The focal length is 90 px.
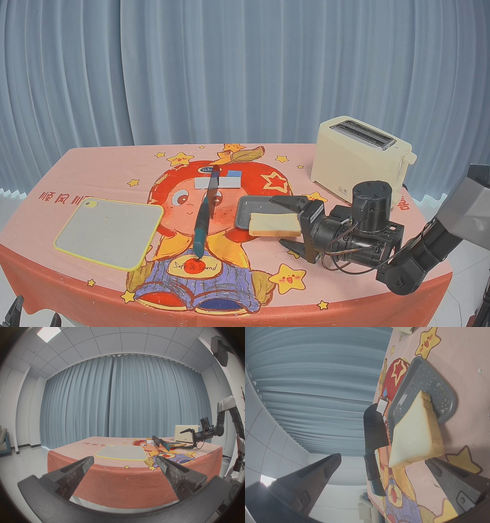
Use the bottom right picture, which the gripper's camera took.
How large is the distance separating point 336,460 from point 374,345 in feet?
3.028

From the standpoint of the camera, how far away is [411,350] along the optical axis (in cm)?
13.0

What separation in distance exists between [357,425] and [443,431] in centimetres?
167.6

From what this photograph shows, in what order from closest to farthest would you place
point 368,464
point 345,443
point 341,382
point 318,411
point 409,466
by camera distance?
point 409,466
point 368,464
point 341,382
point 318,411
point 345,443

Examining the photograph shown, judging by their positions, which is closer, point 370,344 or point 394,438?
point 394,438

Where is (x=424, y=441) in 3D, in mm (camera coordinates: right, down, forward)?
(47, 15, 66)

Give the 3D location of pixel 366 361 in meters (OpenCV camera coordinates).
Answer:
(-0.027, -0.624, 0.767)

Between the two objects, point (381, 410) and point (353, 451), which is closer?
point (381, 410)

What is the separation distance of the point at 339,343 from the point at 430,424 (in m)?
0.974

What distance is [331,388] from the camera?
3.451 feet

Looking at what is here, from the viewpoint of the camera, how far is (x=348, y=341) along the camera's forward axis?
1.981ft

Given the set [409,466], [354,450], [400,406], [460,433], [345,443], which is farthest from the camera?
[354,450]

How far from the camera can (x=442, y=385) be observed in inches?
2.65

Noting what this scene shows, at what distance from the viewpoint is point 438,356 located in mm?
68

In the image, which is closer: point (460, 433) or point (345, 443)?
point (460, 433)

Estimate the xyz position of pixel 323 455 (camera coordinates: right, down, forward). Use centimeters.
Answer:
(-184.0, 125.9, 358.2)

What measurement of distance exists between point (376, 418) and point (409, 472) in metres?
0.186

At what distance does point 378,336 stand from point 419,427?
2.958 ft

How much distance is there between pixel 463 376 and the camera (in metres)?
0.045

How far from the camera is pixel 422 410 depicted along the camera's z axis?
7.8cm

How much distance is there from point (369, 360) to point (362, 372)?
167 mm

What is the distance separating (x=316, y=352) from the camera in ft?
2.217

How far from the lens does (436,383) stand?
0.246 feet
